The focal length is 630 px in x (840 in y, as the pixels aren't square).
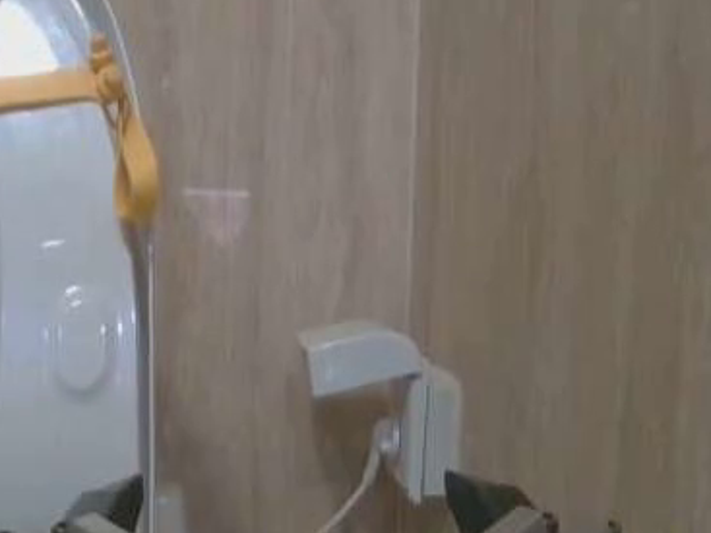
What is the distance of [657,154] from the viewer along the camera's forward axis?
1.272ft

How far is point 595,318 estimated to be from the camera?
1.433 ft

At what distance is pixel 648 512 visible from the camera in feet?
1.264

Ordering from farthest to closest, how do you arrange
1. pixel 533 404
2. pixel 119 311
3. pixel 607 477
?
pixel 533 404
pixel 607 477
pixel 119 311

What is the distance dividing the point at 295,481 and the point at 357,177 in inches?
9.65

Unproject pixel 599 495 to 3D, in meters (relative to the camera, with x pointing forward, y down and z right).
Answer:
(0.425, 0.111, 0.155)

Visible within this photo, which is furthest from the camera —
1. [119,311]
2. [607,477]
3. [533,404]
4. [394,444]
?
[394,444]

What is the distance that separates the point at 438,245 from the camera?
0.645 m

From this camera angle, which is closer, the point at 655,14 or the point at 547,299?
the point at 655,14

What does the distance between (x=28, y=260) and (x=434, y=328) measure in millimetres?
405

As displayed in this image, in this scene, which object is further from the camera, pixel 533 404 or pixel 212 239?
pixel 212 239

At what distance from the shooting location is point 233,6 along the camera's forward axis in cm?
64.8

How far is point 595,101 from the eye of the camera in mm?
442

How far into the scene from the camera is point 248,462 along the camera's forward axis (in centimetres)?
61.5

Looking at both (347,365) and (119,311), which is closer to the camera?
(119,311)

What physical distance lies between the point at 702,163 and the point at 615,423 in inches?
5.08

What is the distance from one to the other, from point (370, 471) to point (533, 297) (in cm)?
20.9

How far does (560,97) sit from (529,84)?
43 mm

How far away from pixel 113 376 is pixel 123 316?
1.05 inches

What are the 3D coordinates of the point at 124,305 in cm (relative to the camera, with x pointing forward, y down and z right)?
(34.9, 1.7, -13.3)

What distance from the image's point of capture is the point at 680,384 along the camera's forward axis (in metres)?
0.367

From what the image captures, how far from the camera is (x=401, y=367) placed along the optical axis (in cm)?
56.6

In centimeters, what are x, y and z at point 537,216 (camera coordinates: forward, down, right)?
(50.4, -2.8, 13.6)
